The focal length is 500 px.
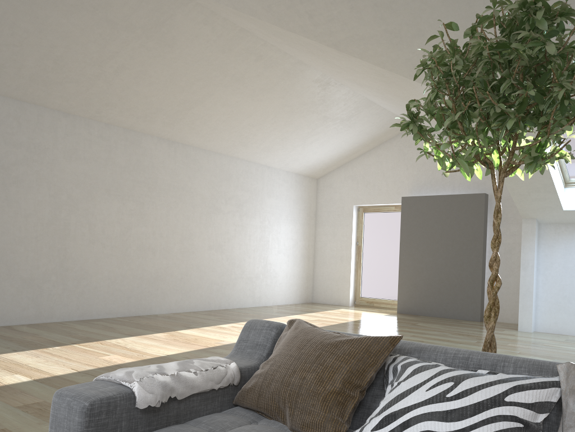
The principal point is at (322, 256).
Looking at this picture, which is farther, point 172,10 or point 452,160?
point 172,10

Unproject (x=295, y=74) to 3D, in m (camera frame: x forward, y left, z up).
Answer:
(7.14, 0.39, 2.61)

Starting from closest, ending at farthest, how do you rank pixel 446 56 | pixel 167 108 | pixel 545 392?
1. pixel 545 392
2. pixel 446 56
3. pixel 167 108

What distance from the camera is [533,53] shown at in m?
1.62

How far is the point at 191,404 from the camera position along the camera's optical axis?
170cm

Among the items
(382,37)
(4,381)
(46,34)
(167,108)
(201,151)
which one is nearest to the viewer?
(4,381)

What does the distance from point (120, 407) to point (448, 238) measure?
26.7ft

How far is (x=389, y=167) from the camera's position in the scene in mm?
10145

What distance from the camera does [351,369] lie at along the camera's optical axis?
63.3 inches

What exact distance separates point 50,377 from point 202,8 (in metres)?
4.10

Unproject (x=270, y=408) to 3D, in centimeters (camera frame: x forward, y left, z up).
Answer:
(169, 17, -51)

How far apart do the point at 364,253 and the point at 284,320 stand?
3.49 metres

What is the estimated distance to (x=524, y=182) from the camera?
263 inches

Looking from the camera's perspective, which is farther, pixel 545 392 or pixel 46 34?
pixel 46 34

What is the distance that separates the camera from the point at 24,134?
20.3ft

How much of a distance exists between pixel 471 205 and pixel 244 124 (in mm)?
4155

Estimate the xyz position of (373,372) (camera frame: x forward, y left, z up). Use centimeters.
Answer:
(161, -17, -37)

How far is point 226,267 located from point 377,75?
459 centimetres

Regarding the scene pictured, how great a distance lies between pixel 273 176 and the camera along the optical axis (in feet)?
32.7

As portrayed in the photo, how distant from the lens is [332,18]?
484cm

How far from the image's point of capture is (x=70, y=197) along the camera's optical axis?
6685mm

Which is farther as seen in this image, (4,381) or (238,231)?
(238,231)

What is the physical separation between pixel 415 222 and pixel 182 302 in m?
4.47
